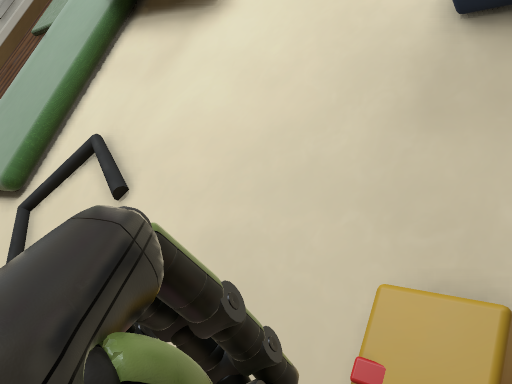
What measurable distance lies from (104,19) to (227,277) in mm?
806

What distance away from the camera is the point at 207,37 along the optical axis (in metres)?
0.844

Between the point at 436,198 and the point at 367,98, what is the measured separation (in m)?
0.165

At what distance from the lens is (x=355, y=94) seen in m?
0.556

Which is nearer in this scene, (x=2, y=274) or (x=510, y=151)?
(x=2, y=274)

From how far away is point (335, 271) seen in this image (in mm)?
448

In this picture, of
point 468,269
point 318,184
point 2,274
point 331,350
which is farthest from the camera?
point 318,184

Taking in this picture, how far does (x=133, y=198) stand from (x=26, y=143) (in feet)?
1.278

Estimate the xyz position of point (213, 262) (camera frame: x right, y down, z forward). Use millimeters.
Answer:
(-49, 82, 546)

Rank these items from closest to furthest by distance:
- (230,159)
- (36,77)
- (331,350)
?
(331,350) < (230,159) < (36,77)

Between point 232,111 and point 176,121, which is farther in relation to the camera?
point 176,121

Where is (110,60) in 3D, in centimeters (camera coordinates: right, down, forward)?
(-32.5, -29.4, 105.3)

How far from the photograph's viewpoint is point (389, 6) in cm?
60.3

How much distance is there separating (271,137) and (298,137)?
0.043 meters

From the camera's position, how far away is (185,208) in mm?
627

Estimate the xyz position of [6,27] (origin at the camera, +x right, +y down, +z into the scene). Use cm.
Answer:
(-149.0, -98.2, 281.4)

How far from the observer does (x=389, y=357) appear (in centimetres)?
31.4

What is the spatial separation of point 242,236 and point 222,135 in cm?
18.3

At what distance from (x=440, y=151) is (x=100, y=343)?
41.7 centimetres

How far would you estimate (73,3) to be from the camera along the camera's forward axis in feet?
4.204

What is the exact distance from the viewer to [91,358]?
3.62 inches

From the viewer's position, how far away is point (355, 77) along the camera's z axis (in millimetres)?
571

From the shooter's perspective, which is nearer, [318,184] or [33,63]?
[318,184]
